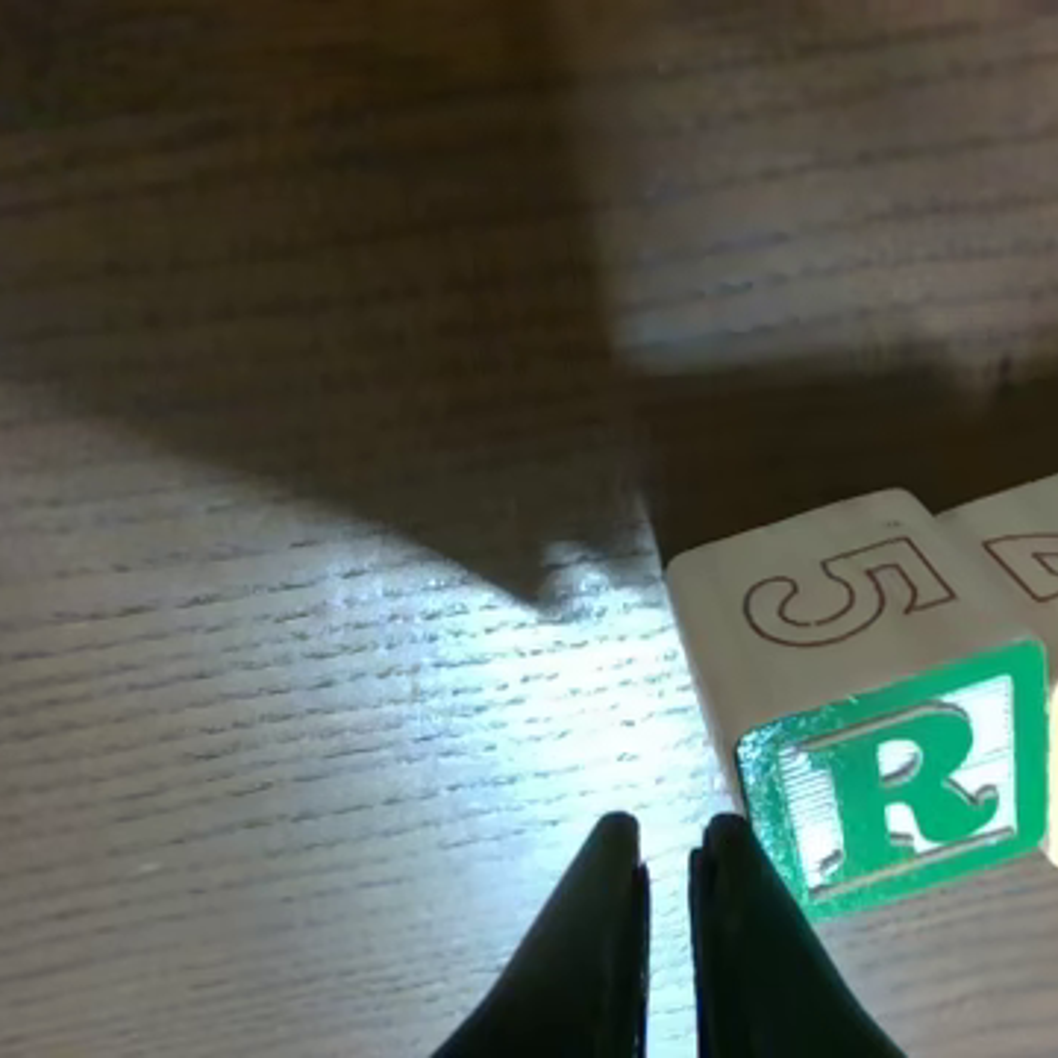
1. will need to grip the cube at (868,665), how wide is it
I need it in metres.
0.029 m.
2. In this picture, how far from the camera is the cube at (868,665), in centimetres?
8.3 cm.
